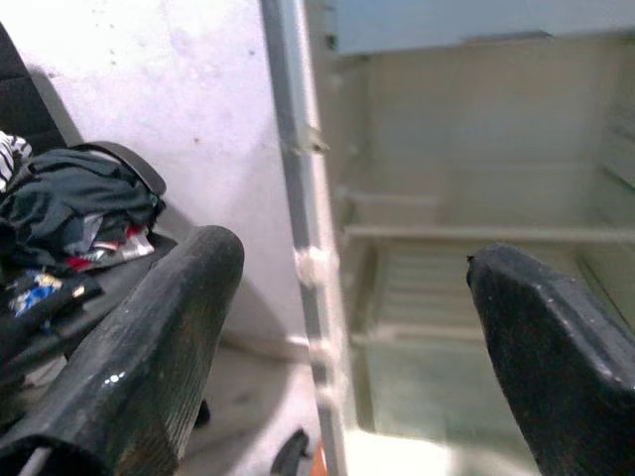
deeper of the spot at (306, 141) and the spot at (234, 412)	the spot at (234, 412)
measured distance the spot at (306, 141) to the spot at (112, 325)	326 mm
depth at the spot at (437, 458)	617 mm
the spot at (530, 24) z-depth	348 mm
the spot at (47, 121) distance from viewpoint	952 mm
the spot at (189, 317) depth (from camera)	69 mm
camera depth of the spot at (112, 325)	61 mm
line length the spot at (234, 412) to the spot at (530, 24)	979 mm
